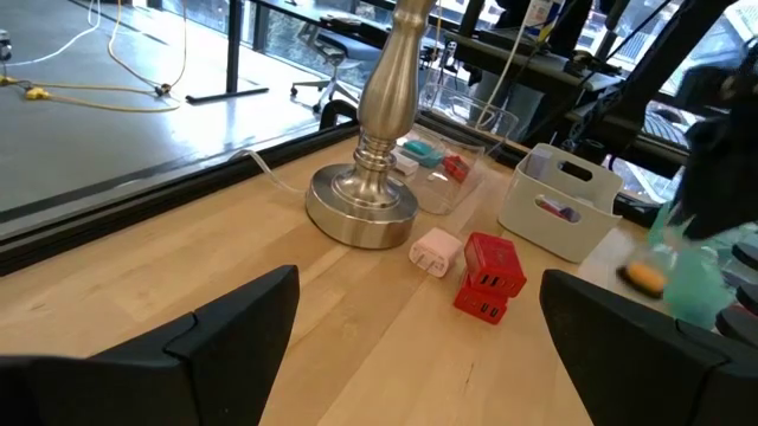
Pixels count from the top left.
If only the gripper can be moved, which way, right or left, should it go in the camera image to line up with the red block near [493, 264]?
right
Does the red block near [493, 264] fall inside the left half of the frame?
no
